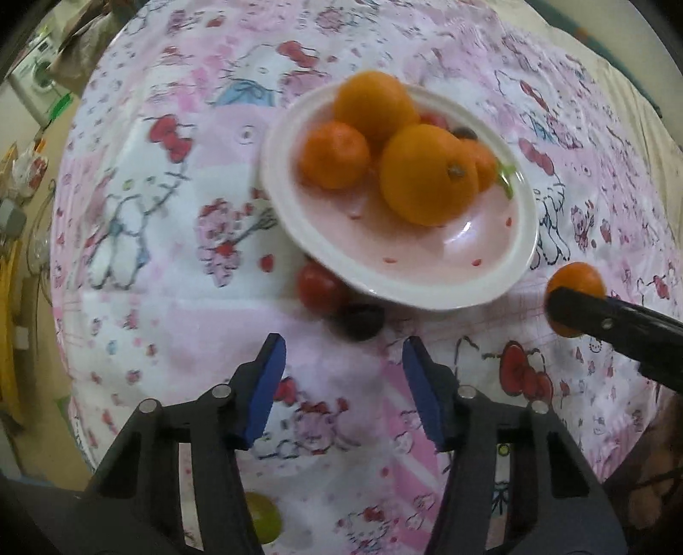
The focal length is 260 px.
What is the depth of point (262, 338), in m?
0.13
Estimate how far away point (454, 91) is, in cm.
21.0
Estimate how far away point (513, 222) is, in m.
0.16
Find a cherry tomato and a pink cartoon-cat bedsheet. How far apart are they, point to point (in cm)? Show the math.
Cherry tomato: pixel (321, 290), depth ≈ 12.8 cm
Pink cartoon-cat bedsheet: pixel (176, 264), depth ≈ 13.1 cm
Gap in the image plane ≈ 8.7 cm
Depth gap = 13.1 − 12.8 = 0.3 cm
Straight-line distance = √(gap in the image plane² + depth gap²) = √(8.7² + 0.3²) = 8.7 cm
